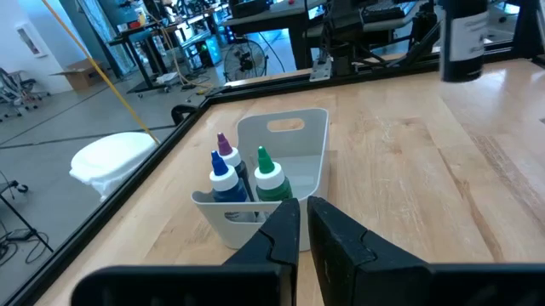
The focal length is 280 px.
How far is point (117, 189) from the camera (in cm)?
48.8
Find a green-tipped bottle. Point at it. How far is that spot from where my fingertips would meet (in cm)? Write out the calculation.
Where the fingertips would meet: pixel (300, 204), depth ≈ 11.0 cm
Green-tipped bottle: pixel (273, 188), depth ≈ 26.4 cm
Ahead = object depth − fingertip depth = 26.4 − 11.0 = 15.4 cm
Right of the fingertips ≈ -1.1 cm
Down from the fingertips ≈ 1.1 cm
Distance = √(ahead² + right² + down²) = √(15.4² + (-1.1)² + 1.1²) = 15.5 cm
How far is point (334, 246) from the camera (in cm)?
7.3
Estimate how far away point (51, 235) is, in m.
1.792
